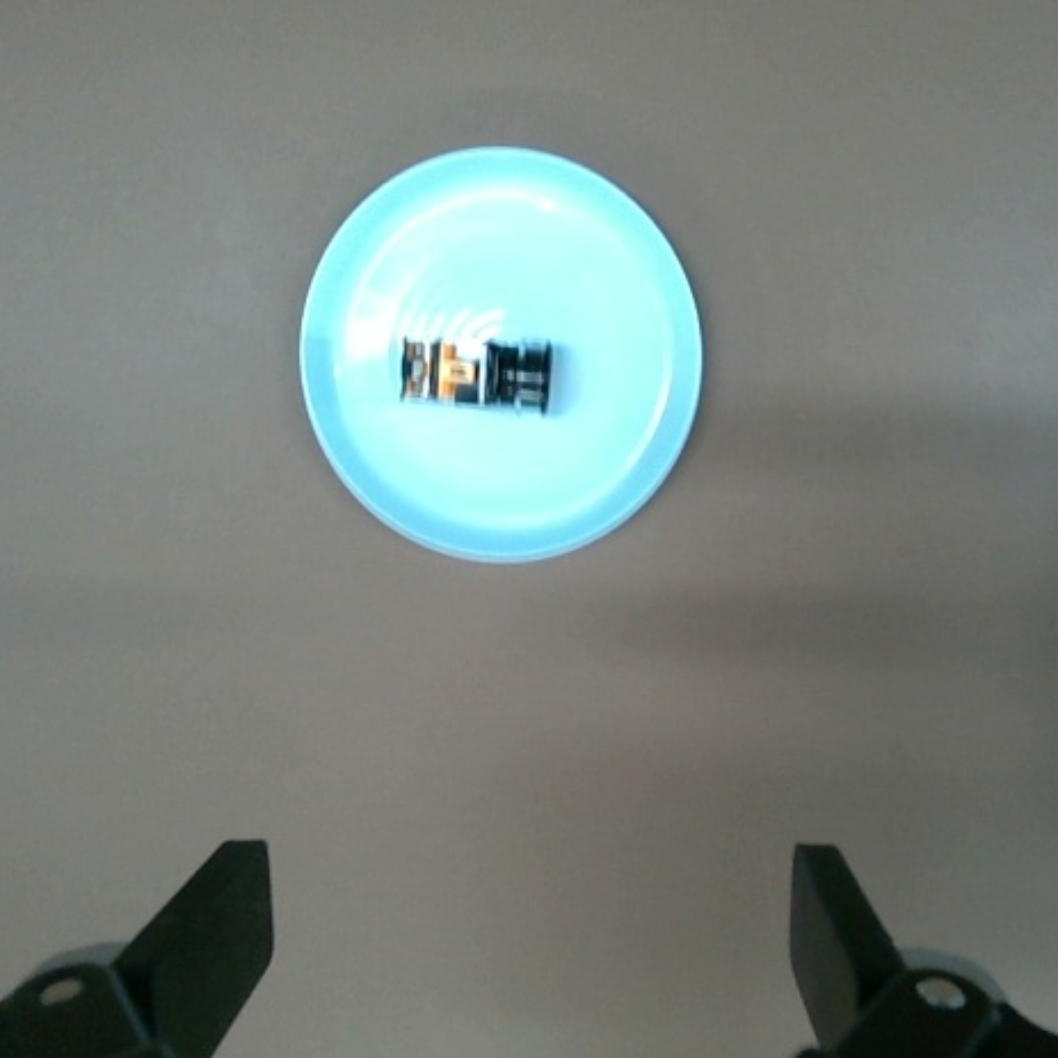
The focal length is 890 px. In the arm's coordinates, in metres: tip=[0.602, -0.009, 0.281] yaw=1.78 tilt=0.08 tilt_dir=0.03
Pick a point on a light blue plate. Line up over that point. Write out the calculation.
Light blue plate: pixel (485, 241)
Going straight down, the gripper lands at: (575, 587)
Error right in the image ~ -0.036 m
Error up in the image ~ 0.165 m
Image right, in the arm's axes = (cos(yaw), sin(yaw)) = (cos(1.78), sin(1.78)) = (-0.208, 0.978)
Image up, in the arm's axes = (-sin(yaw), cos(yaw)) = (-0.978, -0.208)
Move = error right * image right + error up * image up = -0.036 * (-0.208, 0.978) + 0.165 * (-0.978, -0.208) = (-0.154, -0.070) m
Target = tip + move = (0.602, -0.009) + (-0.154, -0.070) = (0.448, -0.079) m
Length of the move = sqrt((-0.154)**2 + (-0.070)**2) = 0.169 m
Lined up before the move (within 0.02 m)? 0.169 >= 0.02, so no
